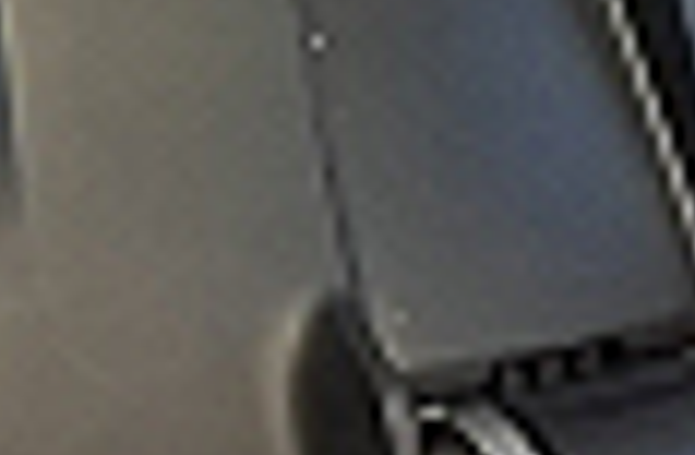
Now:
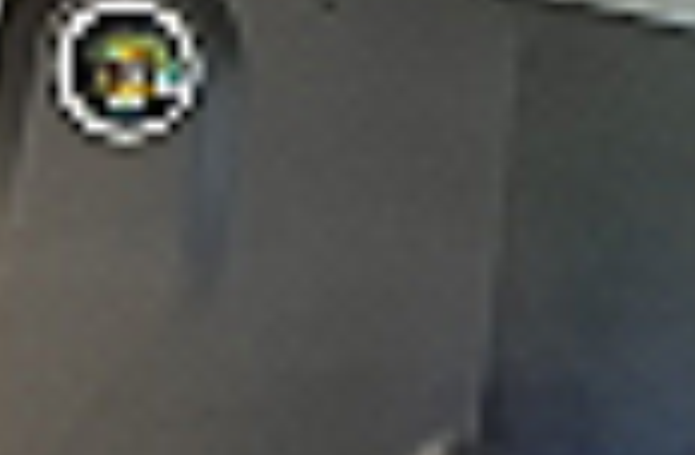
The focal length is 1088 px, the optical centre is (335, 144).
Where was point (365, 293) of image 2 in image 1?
[176, 176]
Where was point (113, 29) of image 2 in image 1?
out of view
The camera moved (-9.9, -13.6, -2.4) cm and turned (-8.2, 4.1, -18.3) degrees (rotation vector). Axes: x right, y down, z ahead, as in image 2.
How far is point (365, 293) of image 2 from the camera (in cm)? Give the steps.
Match in image 1: (176, 176)
Lens distortion: small
Without the rotation = (176, 176) rotated by (8.2, -4.1, 18.3) degrees = (118, -44)
Disparity in y = -44 - 293 = -337 px
Pixels from centre = -44 - 144 = -188 px
Depth = (focal length * move down - pixels from centre * move ahead) / disparity = (1088 * (-13.6) - (-188) * (-2.4)) / (-337) = (-14796.8 - 451.2) / (-337) = -15248 / (-337) = 45.2 cm
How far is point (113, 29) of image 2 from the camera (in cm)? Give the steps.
Match in image 1: out of view, so can't triangulate
Estimated depth ~ 41.2 cm
